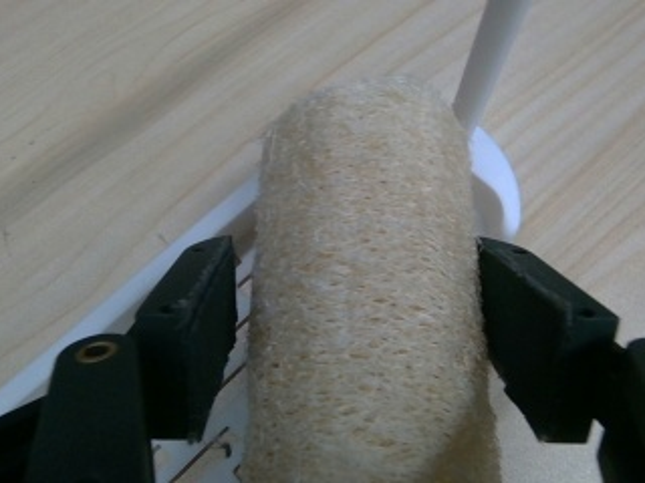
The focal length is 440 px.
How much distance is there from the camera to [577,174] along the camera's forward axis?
135 mm

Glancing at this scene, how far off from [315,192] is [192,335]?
0.030 m

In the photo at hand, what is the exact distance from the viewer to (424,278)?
0.067 m

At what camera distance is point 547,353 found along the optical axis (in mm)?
69

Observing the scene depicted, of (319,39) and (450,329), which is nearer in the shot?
(450,329)

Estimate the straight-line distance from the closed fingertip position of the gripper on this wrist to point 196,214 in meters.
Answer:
0.055

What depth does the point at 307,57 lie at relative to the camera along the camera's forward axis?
0.156 metres

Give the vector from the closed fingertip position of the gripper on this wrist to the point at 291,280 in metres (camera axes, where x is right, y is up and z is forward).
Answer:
(-0.012, 0.001, -0.045)

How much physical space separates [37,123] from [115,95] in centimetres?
2.9

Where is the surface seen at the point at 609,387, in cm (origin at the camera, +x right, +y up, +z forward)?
(4.3, -2.2, 6.6)

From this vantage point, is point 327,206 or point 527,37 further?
point 527,37

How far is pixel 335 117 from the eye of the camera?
7.6 cm

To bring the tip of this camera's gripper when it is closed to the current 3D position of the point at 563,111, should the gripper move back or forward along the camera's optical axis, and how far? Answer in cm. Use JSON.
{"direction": "forward", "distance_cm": 3.0}

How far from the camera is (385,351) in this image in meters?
0.061

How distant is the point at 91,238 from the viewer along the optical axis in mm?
136

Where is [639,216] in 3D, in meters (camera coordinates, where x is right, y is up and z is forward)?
(0.093, 0.007, 0.130)

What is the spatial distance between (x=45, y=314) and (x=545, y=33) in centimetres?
18.9

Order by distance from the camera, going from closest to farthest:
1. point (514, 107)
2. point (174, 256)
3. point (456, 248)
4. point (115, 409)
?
point (115, 409) < point (456, 248) < point (174, 256) < point (514, 107)

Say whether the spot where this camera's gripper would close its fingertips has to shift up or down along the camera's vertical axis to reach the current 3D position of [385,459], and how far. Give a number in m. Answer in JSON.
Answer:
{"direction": "down", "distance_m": 0.021}

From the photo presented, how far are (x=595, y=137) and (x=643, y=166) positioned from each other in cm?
1.6

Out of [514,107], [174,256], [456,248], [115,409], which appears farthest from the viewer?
[514,107]

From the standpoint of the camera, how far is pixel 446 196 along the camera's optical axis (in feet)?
0.247

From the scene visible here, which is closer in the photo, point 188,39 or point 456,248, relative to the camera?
point 456,248

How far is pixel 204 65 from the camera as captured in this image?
0.516ft

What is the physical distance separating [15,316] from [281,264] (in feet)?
0.342

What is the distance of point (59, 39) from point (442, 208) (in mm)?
168

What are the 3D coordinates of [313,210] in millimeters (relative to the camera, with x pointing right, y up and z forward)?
(-2, 5, 71)
